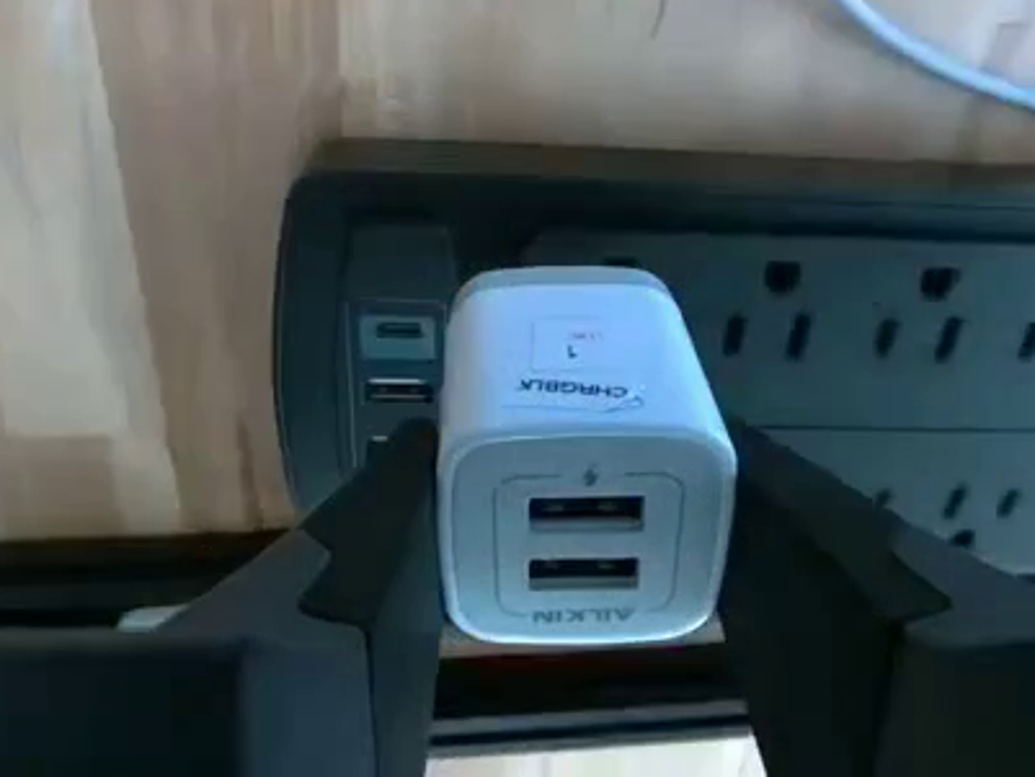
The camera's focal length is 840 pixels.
**If you measured the white two-port USB charger block with a tape, what would you get along its longest side (cm)? Format: JSON**
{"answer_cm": 4.6}

**For a two-finger grasp, how wide is the white two-port USB charger block (cm)? Format: JSON**
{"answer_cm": 3.0}

**I'm trying to figure out if the black power strip or the white two-port USB charger block is closer to the camera. Which? Format: JSON**
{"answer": "white two-port USB charger block"}

